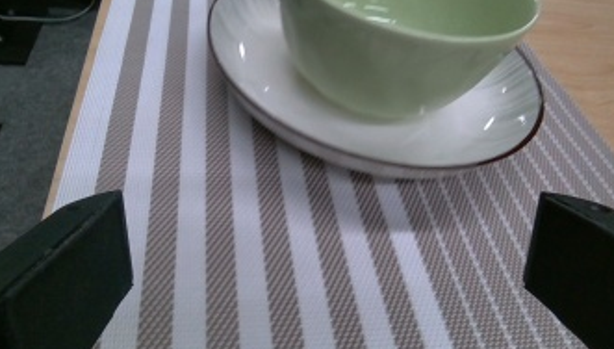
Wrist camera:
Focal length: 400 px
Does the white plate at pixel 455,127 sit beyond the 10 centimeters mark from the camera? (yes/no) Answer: yes
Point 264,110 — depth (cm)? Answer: about 16.6 centimeters
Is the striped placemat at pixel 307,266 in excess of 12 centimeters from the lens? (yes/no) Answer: yes
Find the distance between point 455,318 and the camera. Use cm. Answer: about 15.9 centimeters
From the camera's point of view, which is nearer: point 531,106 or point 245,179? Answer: point 245,179
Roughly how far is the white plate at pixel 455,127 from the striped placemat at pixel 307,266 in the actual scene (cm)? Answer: about 12.2 centimeters
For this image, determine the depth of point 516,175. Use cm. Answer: about 21.9 centimeters
